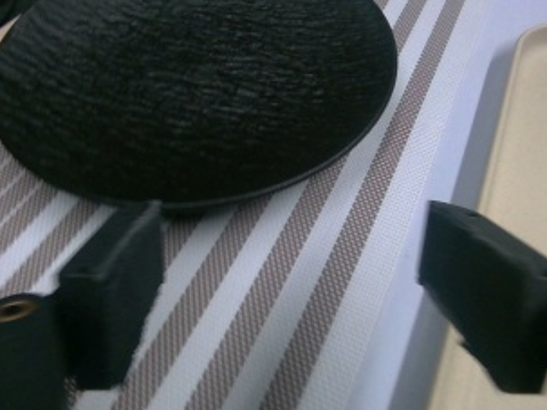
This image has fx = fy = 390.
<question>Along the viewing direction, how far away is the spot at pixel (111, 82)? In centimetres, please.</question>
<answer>The camera is 20.3 centimetres from the spot at pixel (111, 82).</answer>
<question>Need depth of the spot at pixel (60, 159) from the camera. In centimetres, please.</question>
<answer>I'd estimate 16.4 centimetres.</answer>
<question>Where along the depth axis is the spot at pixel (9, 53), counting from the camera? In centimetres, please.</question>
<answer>19.6 centimetres.</answer>
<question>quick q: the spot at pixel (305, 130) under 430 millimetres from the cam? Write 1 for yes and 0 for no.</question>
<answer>1</answer>
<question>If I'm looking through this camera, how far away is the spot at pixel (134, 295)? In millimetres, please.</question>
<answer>I'd say 77 millimetres.</answer>
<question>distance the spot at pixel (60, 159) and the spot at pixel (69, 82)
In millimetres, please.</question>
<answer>Around 58 millimetres.</answer>
